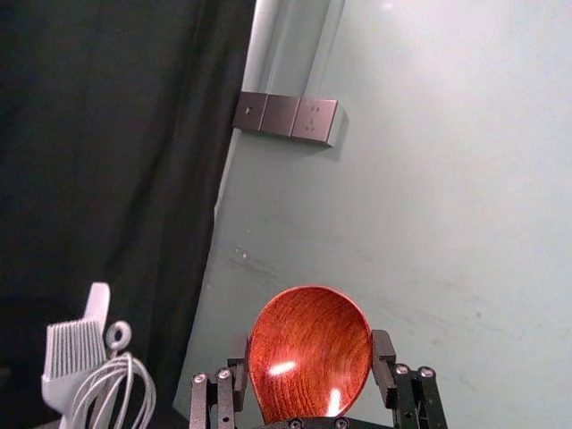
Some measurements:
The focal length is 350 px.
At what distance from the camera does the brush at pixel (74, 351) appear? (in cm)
22.3 centimeters

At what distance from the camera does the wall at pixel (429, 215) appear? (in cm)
64.4 centimeters

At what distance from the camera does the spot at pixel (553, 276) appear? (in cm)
54.0 centimeters

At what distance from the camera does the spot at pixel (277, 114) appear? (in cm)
78.4 centimeters

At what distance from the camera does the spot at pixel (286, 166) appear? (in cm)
81.6 centimeters

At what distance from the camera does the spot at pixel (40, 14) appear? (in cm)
60.2 centimeters

